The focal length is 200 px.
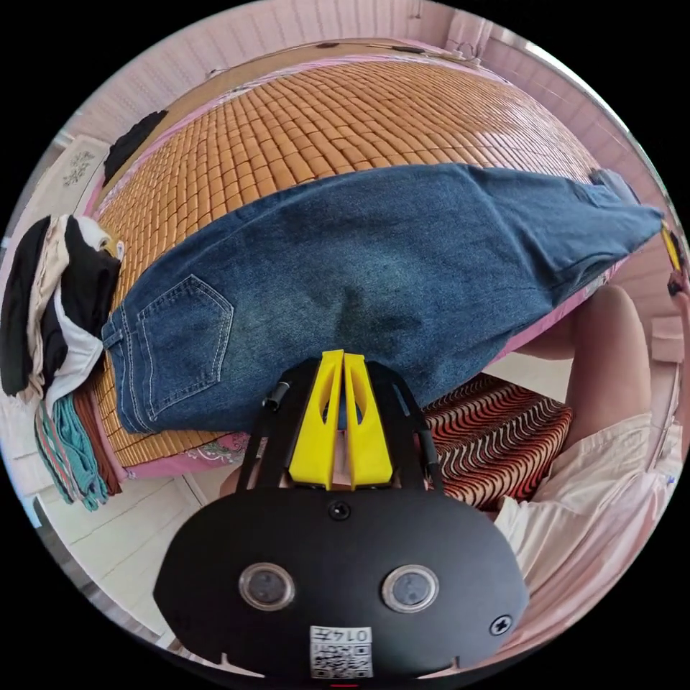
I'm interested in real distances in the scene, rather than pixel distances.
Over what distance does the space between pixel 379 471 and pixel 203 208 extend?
436 mm

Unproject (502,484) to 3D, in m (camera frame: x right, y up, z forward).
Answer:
(0.238, -0.201, 0.215)

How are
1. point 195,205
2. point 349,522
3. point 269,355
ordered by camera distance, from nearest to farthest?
1. point 349,522
2. point 269,355
3. point 195,205

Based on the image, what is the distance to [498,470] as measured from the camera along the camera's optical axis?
9.19 inches

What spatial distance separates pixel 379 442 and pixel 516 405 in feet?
1.465

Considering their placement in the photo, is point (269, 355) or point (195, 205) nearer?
point (269, 355)

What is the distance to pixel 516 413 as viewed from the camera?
31.7cm

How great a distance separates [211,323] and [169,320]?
0.066 metres

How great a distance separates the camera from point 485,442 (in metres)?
0.297

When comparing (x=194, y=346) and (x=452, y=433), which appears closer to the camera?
(x=194, y=346)

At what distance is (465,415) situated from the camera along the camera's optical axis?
0.388 meters

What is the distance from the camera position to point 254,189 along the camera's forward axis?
0.241 meters

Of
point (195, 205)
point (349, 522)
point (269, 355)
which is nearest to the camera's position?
point (349, 522)

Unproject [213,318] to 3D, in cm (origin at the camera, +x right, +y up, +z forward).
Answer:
(-15.0, 3.9, 19.8)

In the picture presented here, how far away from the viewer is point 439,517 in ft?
0.139

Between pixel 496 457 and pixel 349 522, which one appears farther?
pixel 496 457

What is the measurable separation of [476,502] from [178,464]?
51.9 centimetres

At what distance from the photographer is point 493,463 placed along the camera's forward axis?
0.249 metres

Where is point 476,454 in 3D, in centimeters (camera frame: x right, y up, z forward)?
(22.5, -17.5, 28.3)

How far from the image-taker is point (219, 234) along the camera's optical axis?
0.198 metres

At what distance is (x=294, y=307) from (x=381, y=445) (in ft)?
0.503

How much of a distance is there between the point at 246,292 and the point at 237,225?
9.3cm

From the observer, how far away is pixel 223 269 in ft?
0.659
